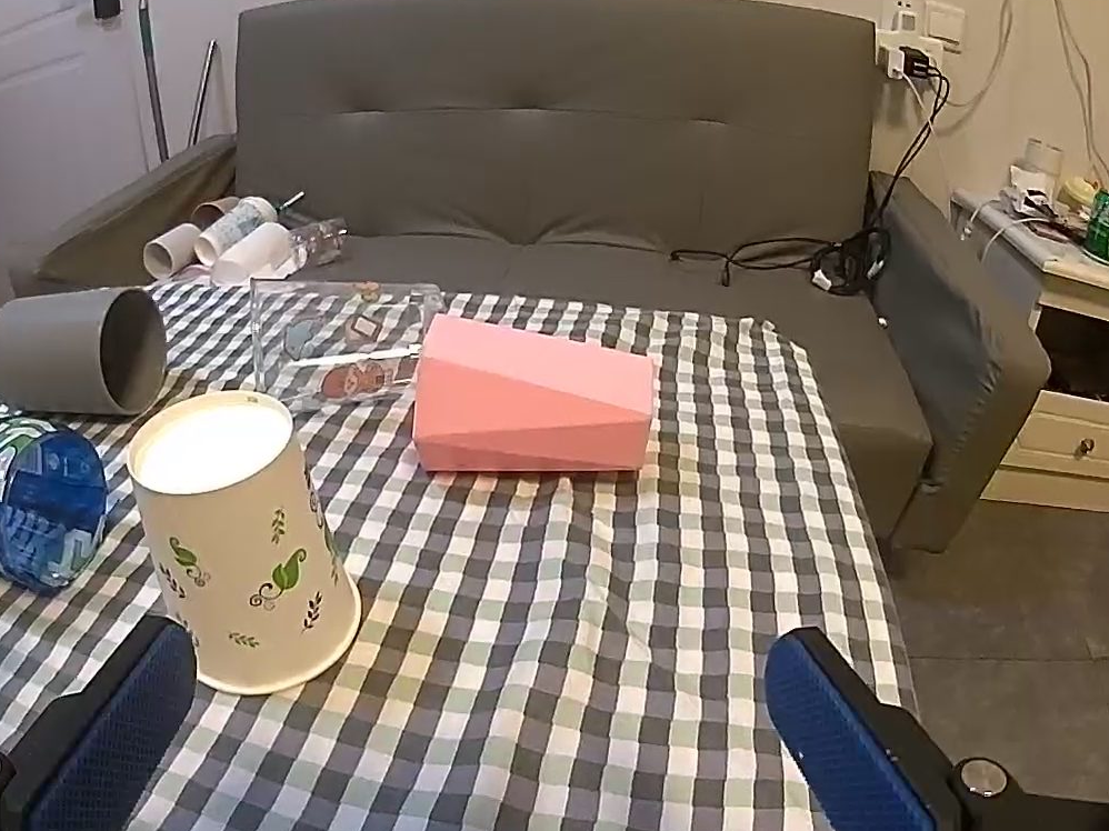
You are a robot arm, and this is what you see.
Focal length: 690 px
A grasp on the pink box requires a jaw opening of about six centimetres.
Along the camera's viewing axis, the blue bottle is twenty-two centimetres out.
Along its longest axis, the pink box measures ten centimetres.
The estimated depth of the grey cylinder from the camera is thirty-one centimetres.
